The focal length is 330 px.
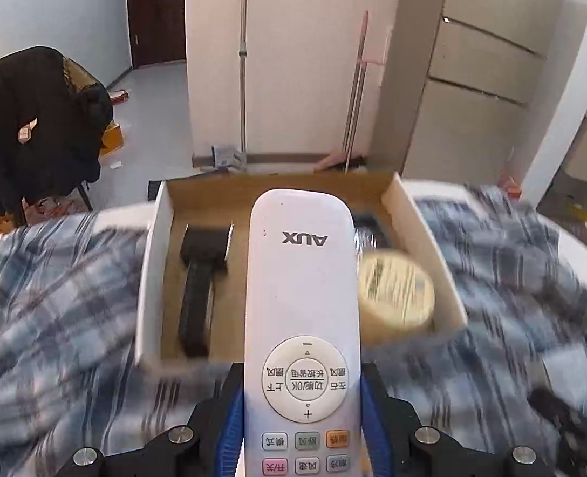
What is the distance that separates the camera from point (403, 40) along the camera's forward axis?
121.2 cm

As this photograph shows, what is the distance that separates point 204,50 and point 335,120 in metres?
0.746

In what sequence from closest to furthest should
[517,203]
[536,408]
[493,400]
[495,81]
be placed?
[536,408] → [493,400] → [517,203] → [495,81]

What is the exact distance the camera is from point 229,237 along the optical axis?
274mm

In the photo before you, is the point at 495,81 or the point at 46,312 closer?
the point at 46,312

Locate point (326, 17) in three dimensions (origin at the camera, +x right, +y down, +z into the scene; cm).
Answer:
(13.6, -101.6, 126.2)

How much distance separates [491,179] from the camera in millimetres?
1379

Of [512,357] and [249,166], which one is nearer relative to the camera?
[512,357]

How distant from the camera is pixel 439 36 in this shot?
92.9 cm

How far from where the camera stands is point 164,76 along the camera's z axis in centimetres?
308.2

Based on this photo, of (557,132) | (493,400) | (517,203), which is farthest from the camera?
(557,132)

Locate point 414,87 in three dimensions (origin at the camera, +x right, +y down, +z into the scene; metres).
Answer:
(0.472, -0.622, 1.171)

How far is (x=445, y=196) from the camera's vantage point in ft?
1.371

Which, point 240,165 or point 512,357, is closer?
point 512,357

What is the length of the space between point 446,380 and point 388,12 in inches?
62.76

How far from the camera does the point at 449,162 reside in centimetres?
130.9

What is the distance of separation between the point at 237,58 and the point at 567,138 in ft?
5.601

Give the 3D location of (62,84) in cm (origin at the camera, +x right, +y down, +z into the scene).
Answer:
(-86.3, -61.9, 92.9)

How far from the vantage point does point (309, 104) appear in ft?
5.145

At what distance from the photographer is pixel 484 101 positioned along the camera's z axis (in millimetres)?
1091

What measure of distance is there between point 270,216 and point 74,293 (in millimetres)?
220

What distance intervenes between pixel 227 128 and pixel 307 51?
55.6cm

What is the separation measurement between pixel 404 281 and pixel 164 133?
220.2cm
